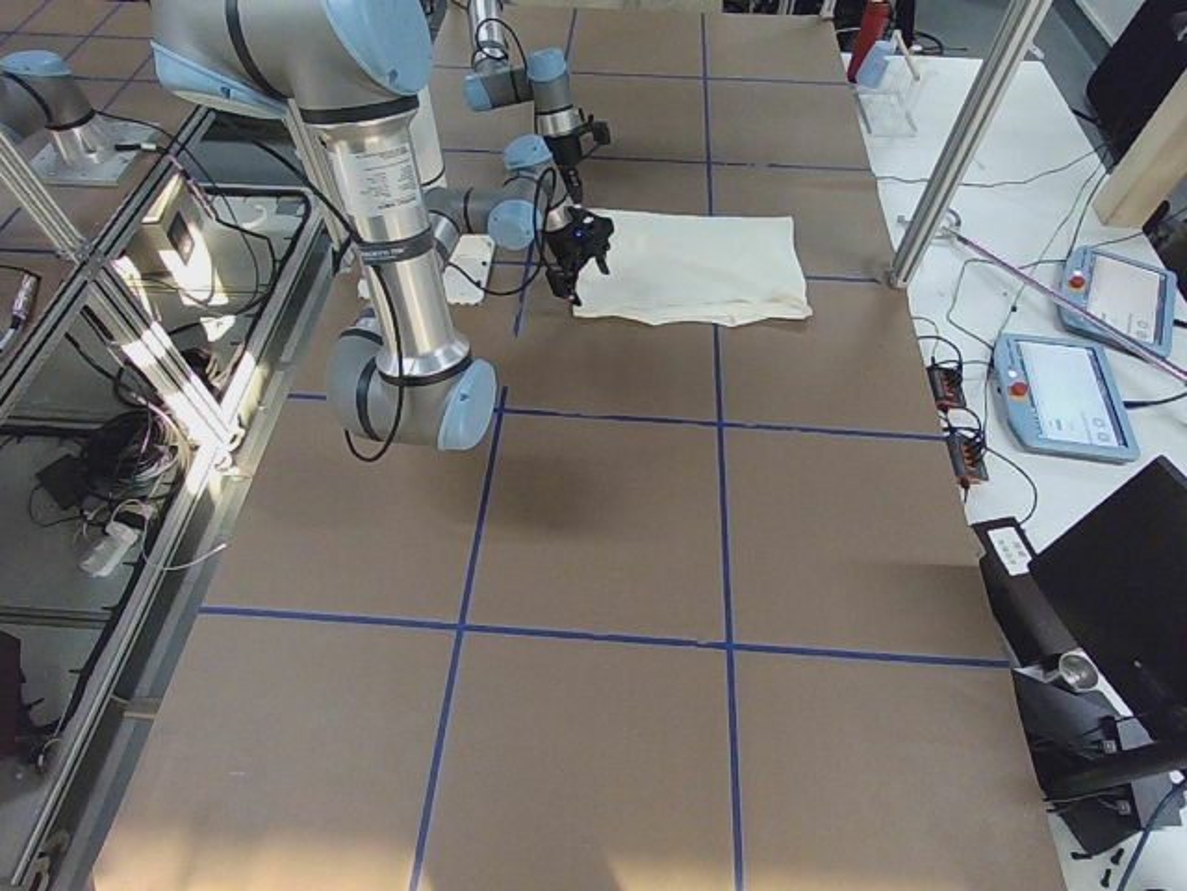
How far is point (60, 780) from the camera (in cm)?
155.6
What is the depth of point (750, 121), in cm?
179.9
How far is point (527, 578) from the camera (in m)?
1.064
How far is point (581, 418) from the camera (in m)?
1.242
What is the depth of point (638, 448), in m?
1.203
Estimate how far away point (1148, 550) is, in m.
0.809
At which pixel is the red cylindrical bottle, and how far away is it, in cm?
(872, 28), 198.1 cm
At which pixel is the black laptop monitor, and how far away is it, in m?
(1115, 581), 0.866 m
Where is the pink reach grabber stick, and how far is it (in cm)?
(952, 231), 168.5 cm
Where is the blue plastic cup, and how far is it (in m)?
(872, 64), 1.941 m
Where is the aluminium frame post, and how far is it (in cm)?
(1013, 36), 101.9 cm
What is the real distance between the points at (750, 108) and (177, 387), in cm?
174.1
